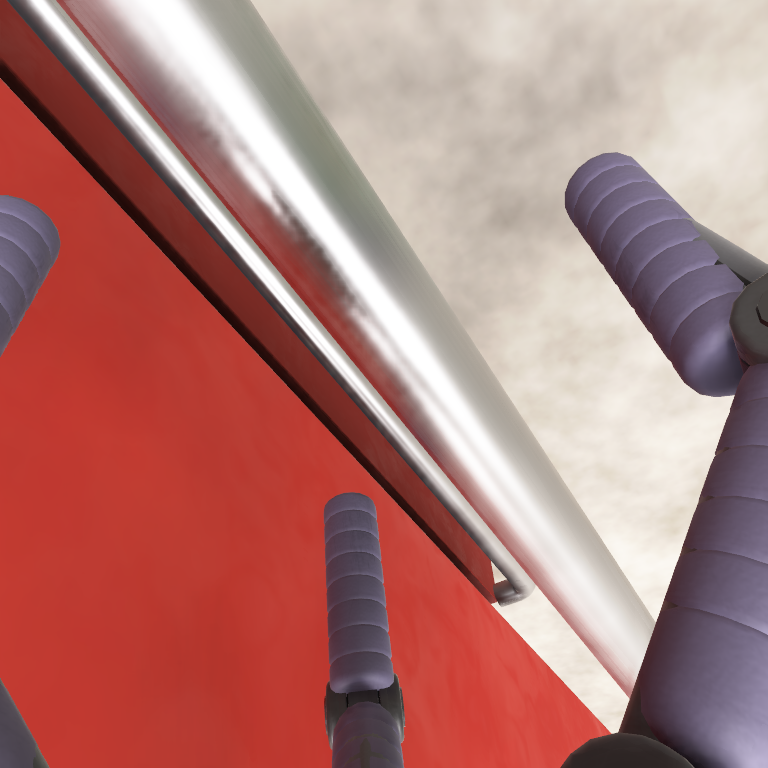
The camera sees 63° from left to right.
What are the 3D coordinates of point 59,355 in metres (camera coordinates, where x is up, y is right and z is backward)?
(0.008, -0.089, -0.173)

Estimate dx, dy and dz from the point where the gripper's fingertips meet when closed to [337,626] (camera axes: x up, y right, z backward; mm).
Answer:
(-64, 1, -11)

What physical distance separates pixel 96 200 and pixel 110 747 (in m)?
0.169

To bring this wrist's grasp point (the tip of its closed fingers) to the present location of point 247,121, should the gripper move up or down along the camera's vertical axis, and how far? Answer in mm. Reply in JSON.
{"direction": "up", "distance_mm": 27}

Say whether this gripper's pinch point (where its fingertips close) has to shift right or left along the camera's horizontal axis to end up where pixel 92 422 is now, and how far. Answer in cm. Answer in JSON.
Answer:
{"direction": "left", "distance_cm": 6.9}

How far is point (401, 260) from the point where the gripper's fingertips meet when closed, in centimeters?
2.8

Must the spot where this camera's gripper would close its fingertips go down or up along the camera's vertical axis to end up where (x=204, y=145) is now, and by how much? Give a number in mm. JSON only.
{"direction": "up", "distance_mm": 24}

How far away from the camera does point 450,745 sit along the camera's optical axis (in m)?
0.270

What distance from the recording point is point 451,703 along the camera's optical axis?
28.8 centimetres

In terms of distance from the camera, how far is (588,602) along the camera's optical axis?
16.5 centimetres

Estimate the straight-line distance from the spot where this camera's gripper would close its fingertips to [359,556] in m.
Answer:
0.056

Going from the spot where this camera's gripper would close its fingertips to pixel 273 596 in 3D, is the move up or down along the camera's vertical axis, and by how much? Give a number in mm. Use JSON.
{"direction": "down", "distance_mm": 81}

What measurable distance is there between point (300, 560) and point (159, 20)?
18.8cm

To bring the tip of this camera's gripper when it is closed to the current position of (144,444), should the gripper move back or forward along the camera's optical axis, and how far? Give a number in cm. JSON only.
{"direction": "forward", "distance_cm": 5.7}

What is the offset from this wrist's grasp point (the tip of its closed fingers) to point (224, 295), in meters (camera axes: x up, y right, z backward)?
(0.063, -0.120, -0.387)

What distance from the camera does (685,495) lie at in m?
1.247

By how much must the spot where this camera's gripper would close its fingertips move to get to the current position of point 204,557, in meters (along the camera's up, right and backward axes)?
(-0.062, -0.043, -0.059)

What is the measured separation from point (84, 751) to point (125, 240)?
160 millimetres

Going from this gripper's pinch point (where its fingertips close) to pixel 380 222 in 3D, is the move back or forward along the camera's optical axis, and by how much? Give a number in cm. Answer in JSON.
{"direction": "back", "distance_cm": 2.5}

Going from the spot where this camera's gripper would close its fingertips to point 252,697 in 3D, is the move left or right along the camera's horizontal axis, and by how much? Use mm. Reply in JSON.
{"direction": "left", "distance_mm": 27}
